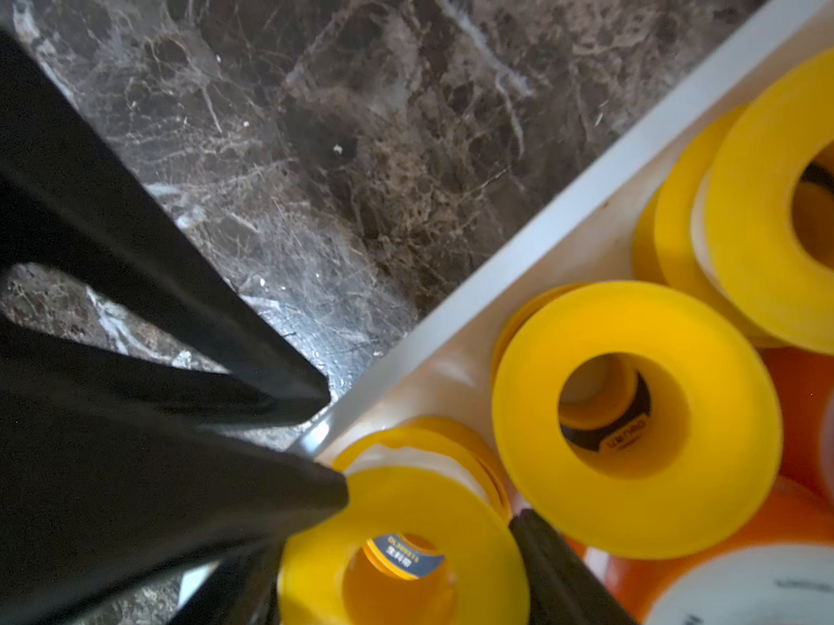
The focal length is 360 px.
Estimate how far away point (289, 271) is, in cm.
14.7
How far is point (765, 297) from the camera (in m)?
0.08
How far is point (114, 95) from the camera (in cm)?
15.3
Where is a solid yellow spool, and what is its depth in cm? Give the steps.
Location: (347, 607)
Opposite edges: (283, 558), (521, 558)
Size in the image = 521 - 283 = 238 px
Actual size ~ 5.2 cm
Depth = focal length * actual size / size in the image = 360 * 5.2 / 238 = 7.9 cm
